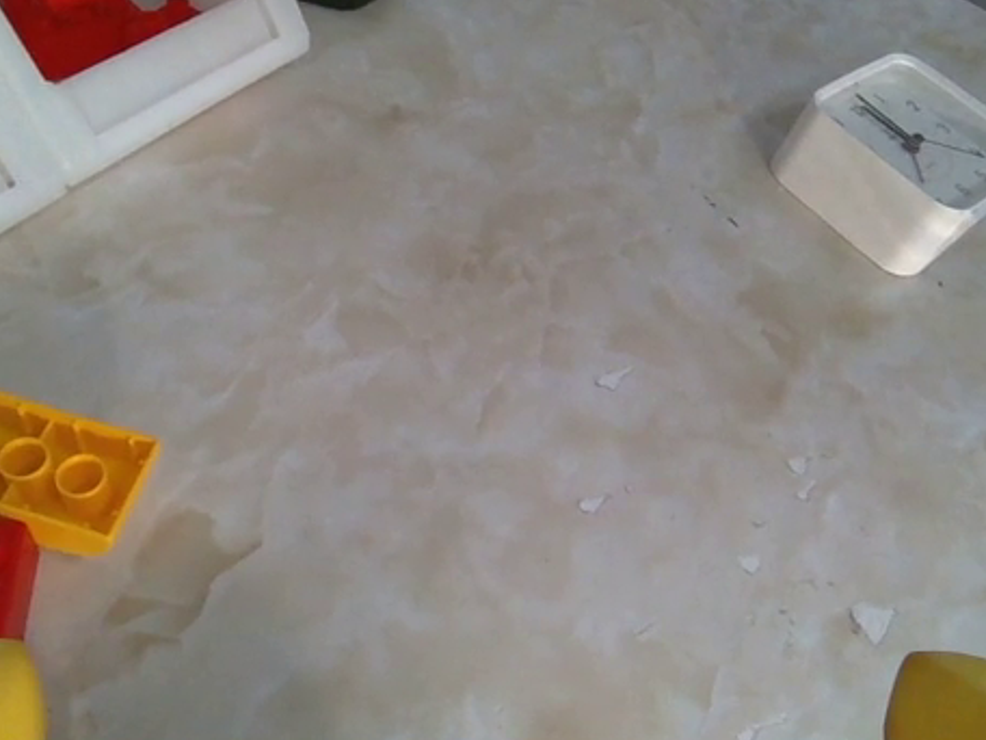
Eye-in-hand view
Query: In image coordinates, is the yellow brick at <20, 468> located right or left of the small white clock at <904, 159>?
(A) right
(B) left
Result: B
Query: in the photo, does the yellow brick at <20, 468> have to go down or up to get to the small white clock at <904, 159>?
(A) up
(B) down
Result: A
Query: Relative to the small white clock at <904, 159>, is the yellow brick at <20, 468> closer to or farther from the camera?
(A) farther
(B) closer
Result: B
